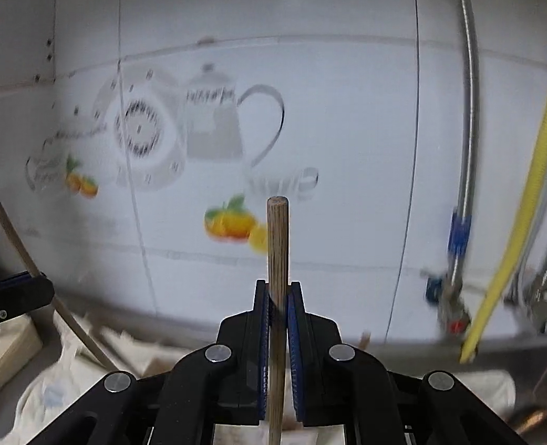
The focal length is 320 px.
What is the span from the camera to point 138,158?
1.193ft

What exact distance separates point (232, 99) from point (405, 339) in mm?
368

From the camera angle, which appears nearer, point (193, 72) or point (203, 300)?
point (193, 72)

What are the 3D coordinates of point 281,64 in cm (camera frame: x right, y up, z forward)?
(0.8, 15.5, 29.3)

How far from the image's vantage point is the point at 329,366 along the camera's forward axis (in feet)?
0.250

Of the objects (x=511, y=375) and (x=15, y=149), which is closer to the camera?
(x=511, y=375)

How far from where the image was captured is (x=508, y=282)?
0.324 meters

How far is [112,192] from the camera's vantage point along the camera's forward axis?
39.2cm

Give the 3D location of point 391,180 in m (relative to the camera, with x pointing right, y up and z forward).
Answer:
(0.121, 0.043, 0.316)

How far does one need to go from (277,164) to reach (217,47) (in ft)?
0.460

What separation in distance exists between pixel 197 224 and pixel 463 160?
30.0 cm

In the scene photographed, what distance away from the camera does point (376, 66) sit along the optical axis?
0.901 feet

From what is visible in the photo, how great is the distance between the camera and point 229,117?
0.324m

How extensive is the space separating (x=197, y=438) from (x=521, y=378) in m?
0.544

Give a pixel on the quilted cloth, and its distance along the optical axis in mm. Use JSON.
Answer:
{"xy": [64, 389], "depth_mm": 399}

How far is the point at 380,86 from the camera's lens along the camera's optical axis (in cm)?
28.2

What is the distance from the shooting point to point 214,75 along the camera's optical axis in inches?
12.17

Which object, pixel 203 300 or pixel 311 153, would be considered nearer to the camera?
pixel 311 153
